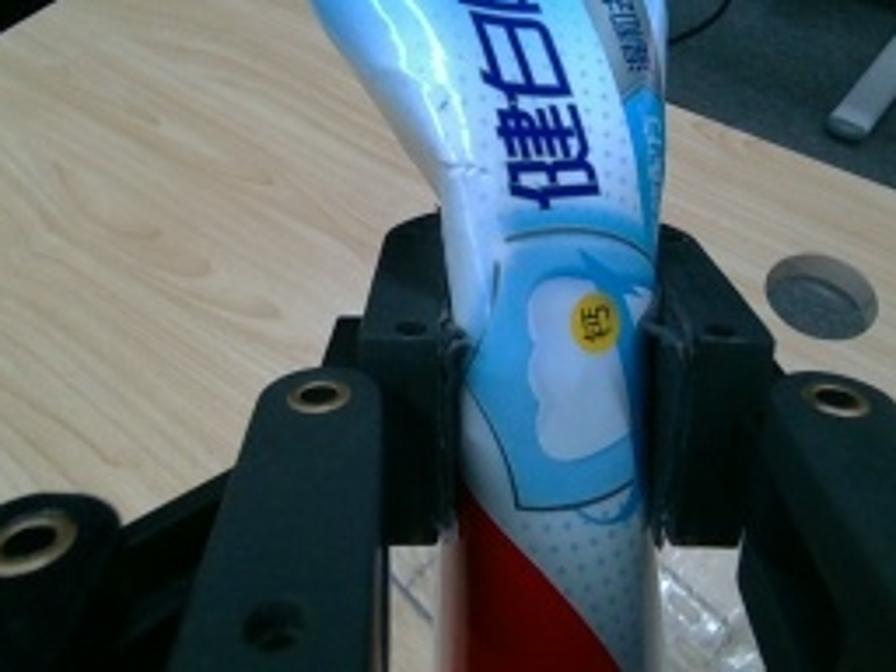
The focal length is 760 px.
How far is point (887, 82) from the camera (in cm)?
131.6
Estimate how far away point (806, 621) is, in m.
0.066
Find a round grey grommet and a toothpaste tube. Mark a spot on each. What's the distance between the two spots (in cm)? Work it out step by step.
Round grey grommet: pixel (820, 299), depth ≈ 35.3 cm
Toothpaste tube: pixel (554, 232), depth ≈ 8.6 cm
Gap in the image plane ≈ 15.6 cm
Depth gap = 35.3 − 8.6 = 26.7 cm
Distance = √(gap in the image plane² + depth gap²) = √(15.6² + 26.7²) = 30.9 cm
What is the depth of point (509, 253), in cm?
8.5
